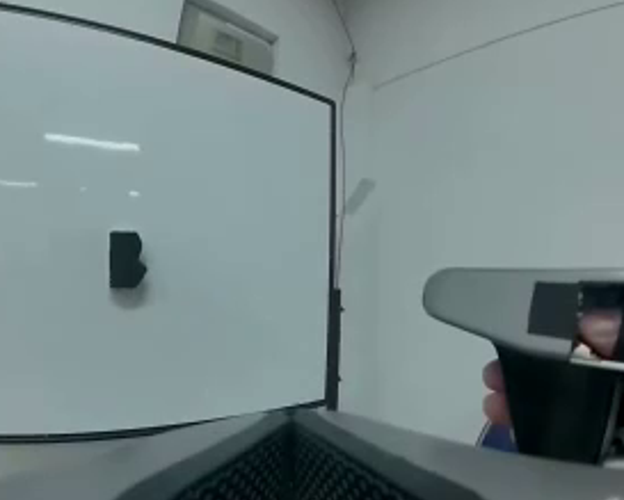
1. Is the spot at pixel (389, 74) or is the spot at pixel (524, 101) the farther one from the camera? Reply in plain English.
It would be the spot at pixel (389, 74).
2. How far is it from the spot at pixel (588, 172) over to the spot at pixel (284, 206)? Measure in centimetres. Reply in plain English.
I'd say 106.4 centimetres.
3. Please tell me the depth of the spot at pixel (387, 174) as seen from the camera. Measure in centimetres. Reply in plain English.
Looks like 154.4 centimetres.
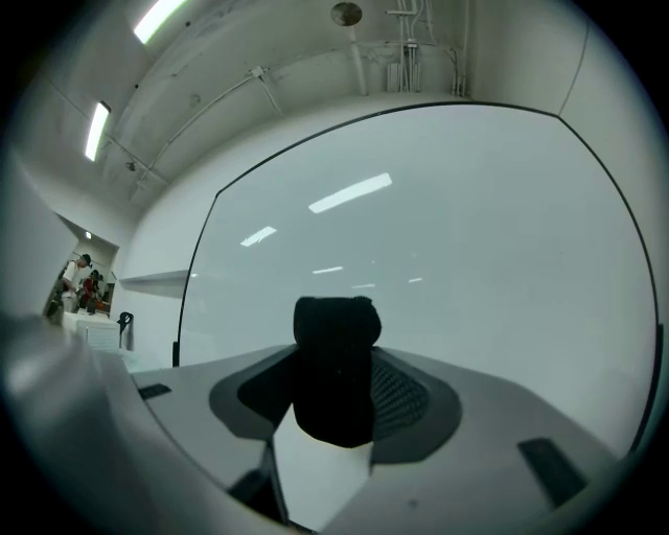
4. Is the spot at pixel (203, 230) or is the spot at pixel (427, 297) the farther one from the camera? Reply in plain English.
It would be the spot at pixel (203, 230).
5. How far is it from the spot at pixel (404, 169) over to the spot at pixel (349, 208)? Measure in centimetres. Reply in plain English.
I'd say 10.4 centimetres.
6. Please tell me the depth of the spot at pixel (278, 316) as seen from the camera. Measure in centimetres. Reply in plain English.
Looks like 20.9 centimetres.
